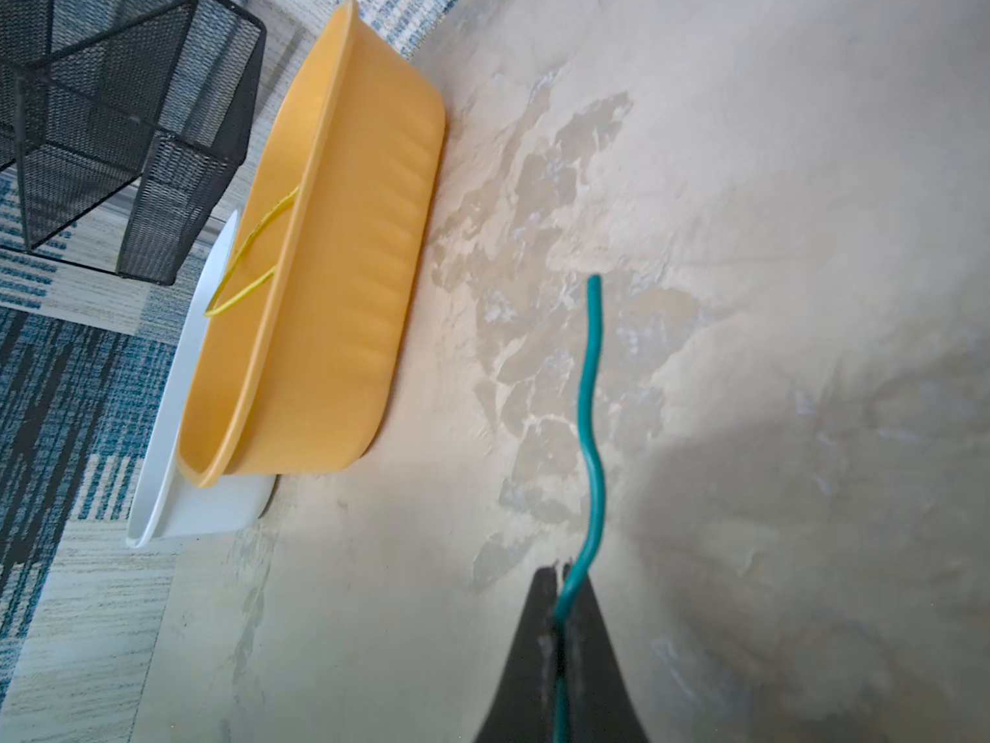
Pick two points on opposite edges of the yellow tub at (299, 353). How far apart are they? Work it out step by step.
Physical size ~ 20.5 cm
Edge pixels: (266, 473), (391, 49)
Size in the image = sqrt((391 - 266)**2 + (473 - 49)**2) = 442 px
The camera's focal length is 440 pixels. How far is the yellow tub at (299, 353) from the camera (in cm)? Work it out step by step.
Depth = focal length * physical size / size in the image = 440 * 20.5 / 442 = 20.4 cm
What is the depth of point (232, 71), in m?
0.39
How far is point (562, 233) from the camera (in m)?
0.17
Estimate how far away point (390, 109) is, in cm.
22.5
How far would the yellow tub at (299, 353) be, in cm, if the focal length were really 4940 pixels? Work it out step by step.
Depth = focal length * physical size / size in the image = 4940 * 20.5 / 442 = 229.1 cm
